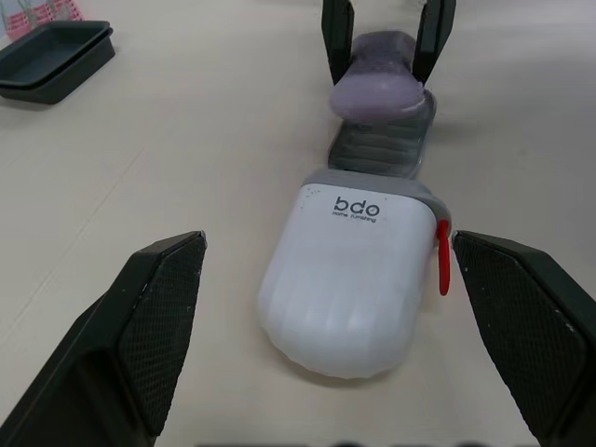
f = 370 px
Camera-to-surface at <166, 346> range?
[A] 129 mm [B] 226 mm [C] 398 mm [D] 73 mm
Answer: D
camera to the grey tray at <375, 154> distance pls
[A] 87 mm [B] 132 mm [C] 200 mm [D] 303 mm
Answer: C
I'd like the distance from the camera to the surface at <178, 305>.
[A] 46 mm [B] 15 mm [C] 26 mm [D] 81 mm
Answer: D
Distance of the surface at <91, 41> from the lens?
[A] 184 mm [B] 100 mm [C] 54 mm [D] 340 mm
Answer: D
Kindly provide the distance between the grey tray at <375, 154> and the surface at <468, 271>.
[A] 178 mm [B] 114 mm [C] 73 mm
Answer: B
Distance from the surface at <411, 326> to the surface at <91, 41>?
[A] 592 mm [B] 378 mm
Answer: B
